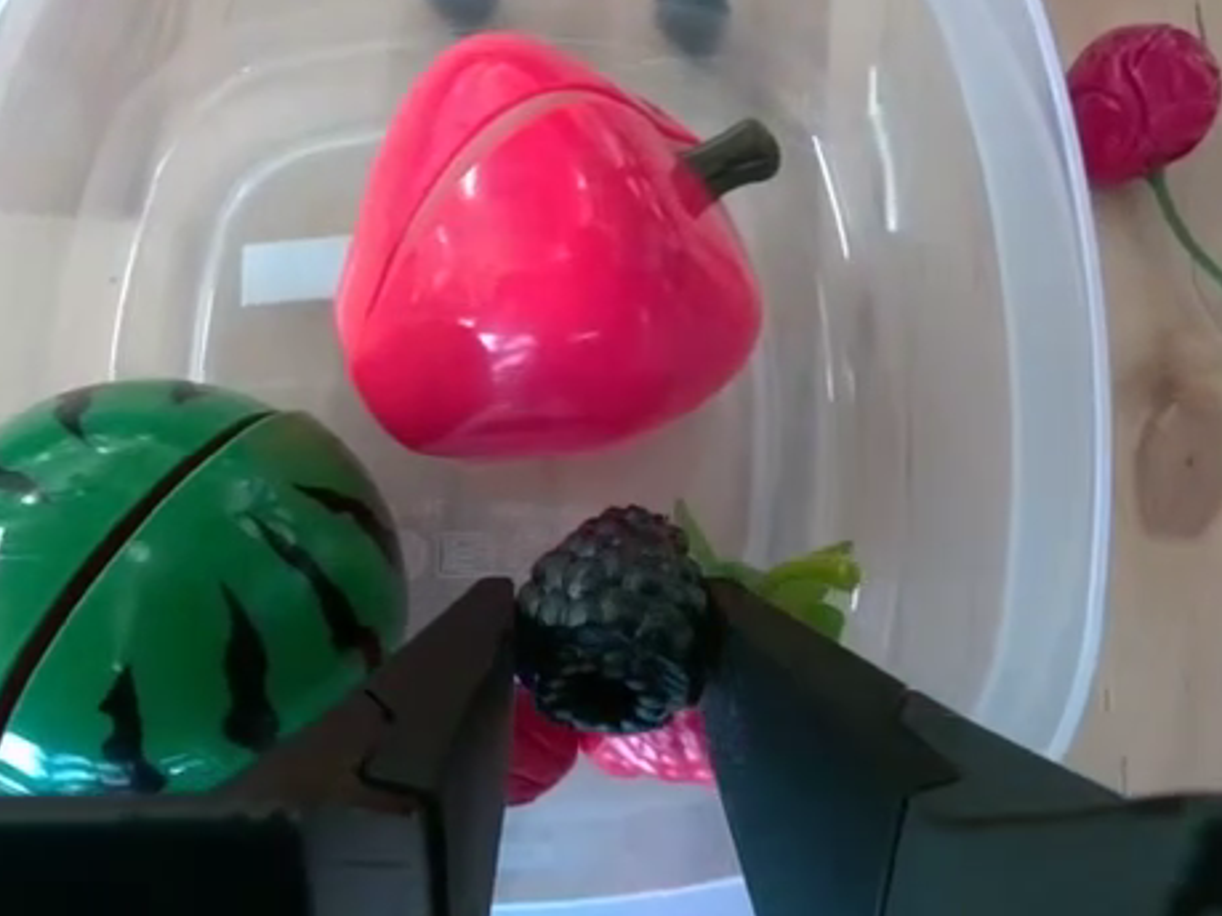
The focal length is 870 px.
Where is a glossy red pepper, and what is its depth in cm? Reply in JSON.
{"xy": [536, 254], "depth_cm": 10.1}
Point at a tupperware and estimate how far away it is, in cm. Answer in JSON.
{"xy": [1015, 387], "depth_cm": 15.3}
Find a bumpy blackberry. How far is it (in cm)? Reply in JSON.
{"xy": [611, 619], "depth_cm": 9.3}
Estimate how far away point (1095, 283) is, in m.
0.154
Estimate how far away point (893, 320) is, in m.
0.156
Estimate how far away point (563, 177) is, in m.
0.101
